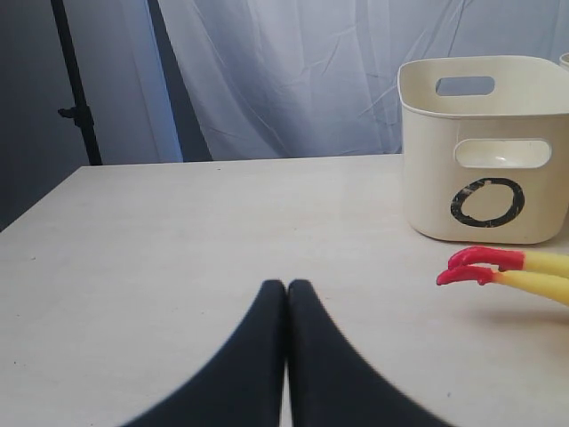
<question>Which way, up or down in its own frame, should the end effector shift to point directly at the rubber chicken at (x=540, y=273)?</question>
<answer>down</answer>
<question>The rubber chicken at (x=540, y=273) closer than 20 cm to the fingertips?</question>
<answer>no</answer>
